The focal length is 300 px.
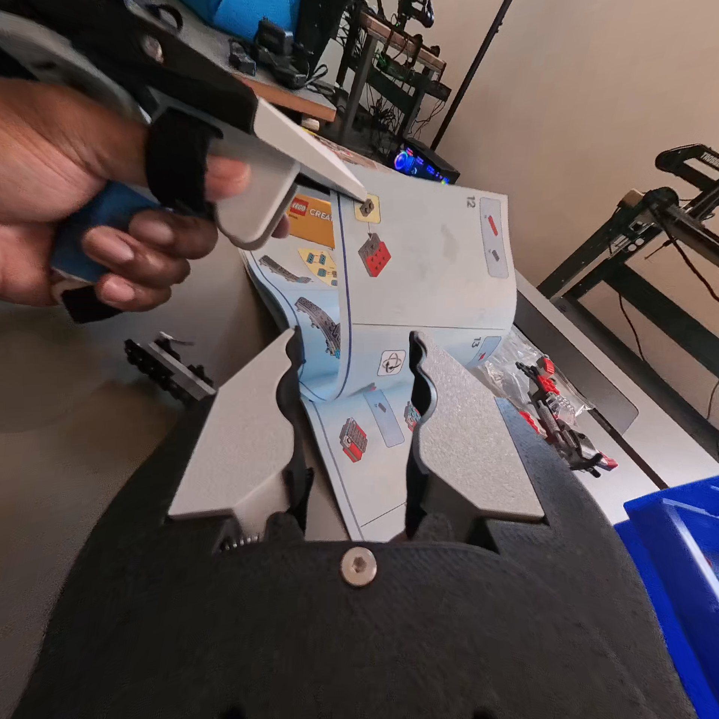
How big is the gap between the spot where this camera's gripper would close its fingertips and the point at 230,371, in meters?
0.097

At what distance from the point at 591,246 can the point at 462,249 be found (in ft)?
4.921

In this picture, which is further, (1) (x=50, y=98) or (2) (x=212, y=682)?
(1) (x=50, y=98)

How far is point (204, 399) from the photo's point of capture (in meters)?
0.089

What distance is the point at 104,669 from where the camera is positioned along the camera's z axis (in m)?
0.040

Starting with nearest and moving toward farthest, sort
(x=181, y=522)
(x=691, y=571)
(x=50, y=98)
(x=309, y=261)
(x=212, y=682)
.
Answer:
1. (x=212, y=682)
2. (x=181, y=522)
3. (x=50, y=98)
4. (x=691, y=571)
5. (x=309, y=261)

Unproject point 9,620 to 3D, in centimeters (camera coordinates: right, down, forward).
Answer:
(-12.3, 9.1, 10.6)

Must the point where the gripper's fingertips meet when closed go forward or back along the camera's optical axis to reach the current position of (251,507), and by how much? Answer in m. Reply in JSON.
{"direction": "back", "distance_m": 0.089}

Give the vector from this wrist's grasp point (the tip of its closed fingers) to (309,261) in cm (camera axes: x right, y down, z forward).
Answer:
(-4.9, -8.4, 15.0)

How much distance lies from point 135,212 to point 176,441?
12.6 cm

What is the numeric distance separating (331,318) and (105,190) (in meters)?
0.131

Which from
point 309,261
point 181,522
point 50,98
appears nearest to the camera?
point 181,522

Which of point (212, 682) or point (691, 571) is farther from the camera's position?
point (691, 571)

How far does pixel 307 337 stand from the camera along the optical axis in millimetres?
200

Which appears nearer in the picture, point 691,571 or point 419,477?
point 419,477

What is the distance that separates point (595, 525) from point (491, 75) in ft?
10.894

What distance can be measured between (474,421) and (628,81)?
2851 mm

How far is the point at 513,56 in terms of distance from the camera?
2196 millimetres

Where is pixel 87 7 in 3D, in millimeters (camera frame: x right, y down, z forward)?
(-90, -117, 100)

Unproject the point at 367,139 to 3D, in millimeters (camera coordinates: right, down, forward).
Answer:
(68, -1766, 2421)

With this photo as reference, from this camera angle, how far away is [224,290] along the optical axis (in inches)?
9.43

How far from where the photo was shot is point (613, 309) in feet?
6.411

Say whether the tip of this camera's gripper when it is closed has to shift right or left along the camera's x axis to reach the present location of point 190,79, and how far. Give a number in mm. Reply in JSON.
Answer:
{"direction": "left", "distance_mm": 62}

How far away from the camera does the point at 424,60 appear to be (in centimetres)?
216.0

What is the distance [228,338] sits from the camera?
0.699ft

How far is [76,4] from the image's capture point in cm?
10.0

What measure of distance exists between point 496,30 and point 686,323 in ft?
7.110
